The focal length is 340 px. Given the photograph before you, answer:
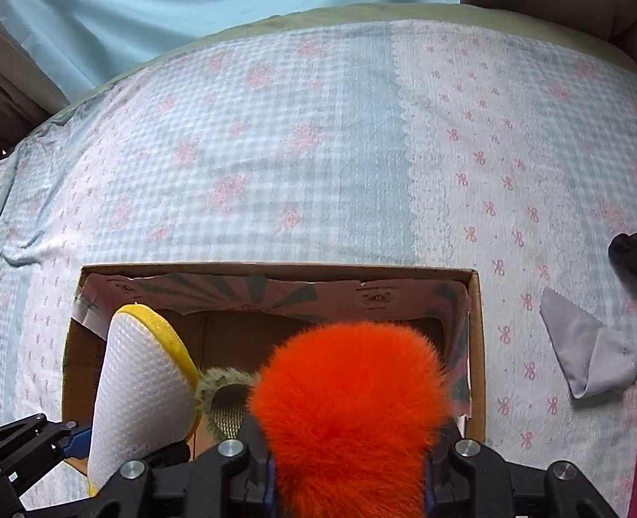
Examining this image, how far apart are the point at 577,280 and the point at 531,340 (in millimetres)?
81

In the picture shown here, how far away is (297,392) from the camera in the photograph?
0.276 feet

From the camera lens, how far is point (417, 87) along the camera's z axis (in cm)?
36.5

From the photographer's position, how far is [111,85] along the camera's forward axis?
57.8 cm

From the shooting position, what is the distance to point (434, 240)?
29.2cm

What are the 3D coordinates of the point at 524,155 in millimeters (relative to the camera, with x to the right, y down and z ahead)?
(221, -122, 304)

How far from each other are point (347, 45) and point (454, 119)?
21.6 centimetres

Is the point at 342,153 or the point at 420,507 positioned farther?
the point at 342,153

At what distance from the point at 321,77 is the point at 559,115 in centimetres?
31.5

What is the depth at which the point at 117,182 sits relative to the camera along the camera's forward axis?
0.430 m

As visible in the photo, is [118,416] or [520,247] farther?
[520,247]

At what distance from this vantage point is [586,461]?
0.587 ft

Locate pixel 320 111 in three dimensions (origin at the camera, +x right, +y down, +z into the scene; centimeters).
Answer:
(0.0, -18.2, 38.2)

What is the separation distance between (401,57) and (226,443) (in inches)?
18.91

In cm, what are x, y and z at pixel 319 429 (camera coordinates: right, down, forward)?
(0.0, 4.2, 7.6)

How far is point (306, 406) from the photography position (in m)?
0.081

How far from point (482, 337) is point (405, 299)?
0.219ft

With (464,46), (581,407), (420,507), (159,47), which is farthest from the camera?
(159,47)

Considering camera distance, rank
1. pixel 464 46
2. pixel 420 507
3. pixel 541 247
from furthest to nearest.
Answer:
1. pixel 464 46
2. pixel 541 247
3. pixel 420 507

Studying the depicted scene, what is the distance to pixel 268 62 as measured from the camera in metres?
0.444

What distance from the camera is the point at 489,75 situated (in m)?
0.358

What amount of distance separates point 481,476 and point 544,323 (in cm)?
24.2
